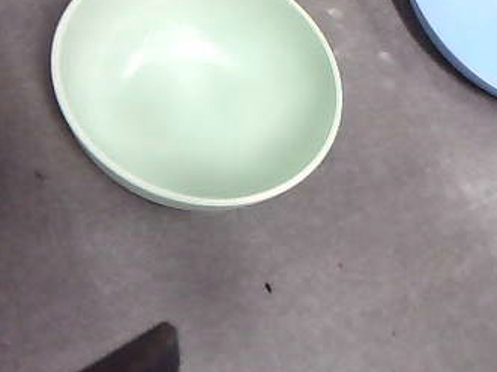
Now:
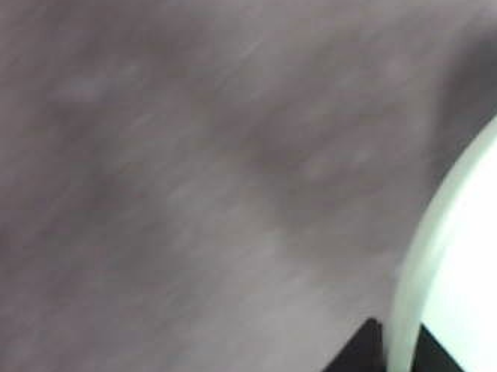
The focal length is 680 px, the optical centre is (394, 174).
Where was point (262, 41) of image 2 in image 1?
out of view
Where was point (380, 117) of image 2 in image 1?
out of view
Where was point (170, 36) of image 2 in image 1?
out of view
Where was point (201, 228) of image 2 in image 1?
out of view
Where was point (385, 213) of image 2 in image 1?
out of view
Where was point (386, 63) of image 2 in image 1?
out of view
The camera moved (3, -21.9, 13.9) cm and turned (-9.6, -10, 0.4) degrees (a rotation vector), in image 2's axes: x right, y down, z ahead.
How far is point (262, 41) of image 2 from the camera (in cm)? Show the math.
Match in image 1: out of view, so can't triangulate
Depth by eye ≈ 29.2 cm
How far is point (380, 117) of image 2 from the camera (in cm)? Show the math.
Match in image 1: out of view, so can't triangulate
Depth by eye ≈ 29.9 cm
